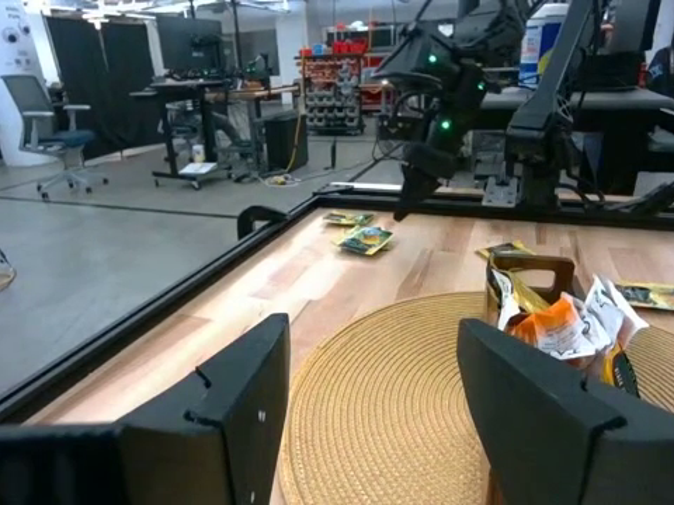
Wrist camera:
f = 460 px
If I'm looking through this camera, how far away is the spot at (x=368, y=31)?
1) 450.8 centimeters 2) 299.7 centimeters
1

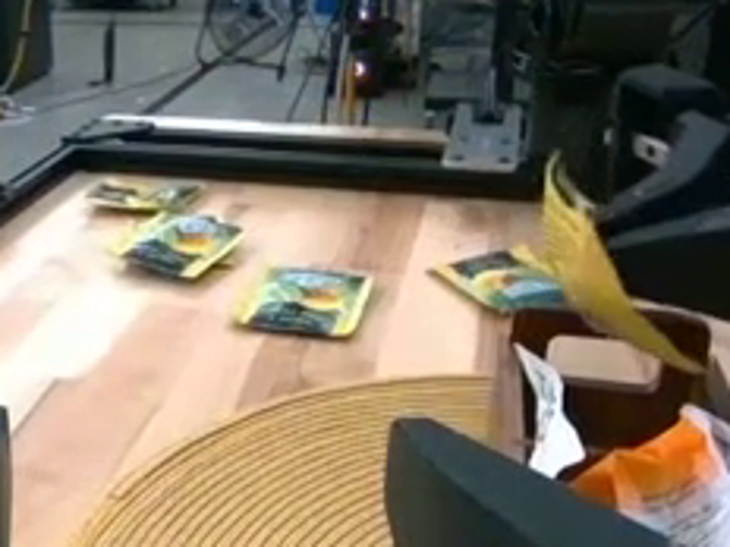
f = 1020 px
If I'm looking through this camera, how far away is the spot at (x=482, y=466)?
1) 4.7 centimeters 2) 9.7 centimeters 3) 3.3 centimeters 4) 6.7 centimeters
2

